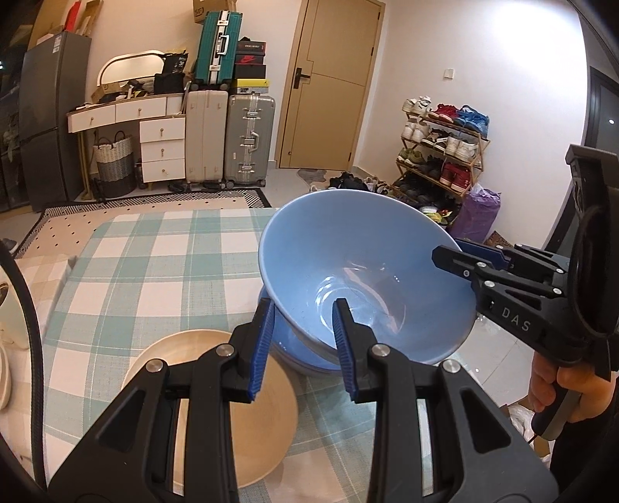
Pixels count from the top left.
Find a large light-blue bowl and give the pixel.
360,267
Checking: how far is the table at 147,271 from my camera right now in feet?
1.5 feet
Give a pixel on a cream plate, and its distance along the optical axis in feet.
263,432, 0.8 feet
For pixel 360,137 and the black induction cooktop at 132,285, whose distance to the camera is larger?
No black induction cooktop in this image
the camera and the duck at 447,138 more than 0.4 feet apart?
Can't see any duck
